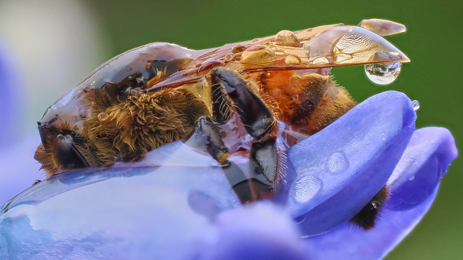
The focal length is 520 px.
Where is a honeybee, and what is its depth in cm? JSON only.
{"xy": [215, 101], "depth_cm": 1.8}
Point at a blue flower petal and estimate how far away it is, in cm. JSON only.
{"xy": [348, 161], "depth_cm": 1.7}
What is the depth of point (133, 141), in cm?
1.8
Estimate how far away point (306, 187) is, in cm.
1.7
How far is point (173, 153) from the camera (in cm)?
1.9
